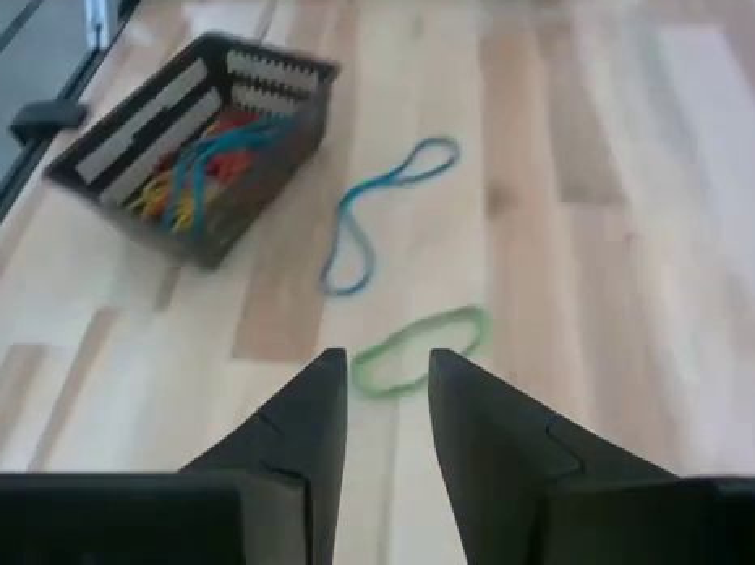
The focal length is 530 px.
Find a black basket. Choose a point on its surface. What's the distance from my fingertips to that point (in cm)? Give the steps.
Where the fingertips would meet: pixel (391, 366), depth ~ 10.9 cm
Black basket: pixel (227, 72), depth ~ 36.7 cm
Forward = object depth - fingertip depth = 36.7 - 10.9 = 25.8 cm
Right of the fingertips ~ -9.0 cm
Down from the fingertips ~ -16.3 cm
Distance = sqrt(forward**2 + right**2 + down**2) = sqrt(25.8**2 + (-9.0)**2 + (-16.3)**2) = 31.8 cm
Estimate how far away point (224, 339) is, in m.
0.282
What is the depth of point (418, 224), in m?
0.313
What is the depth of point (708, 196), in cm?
30.2
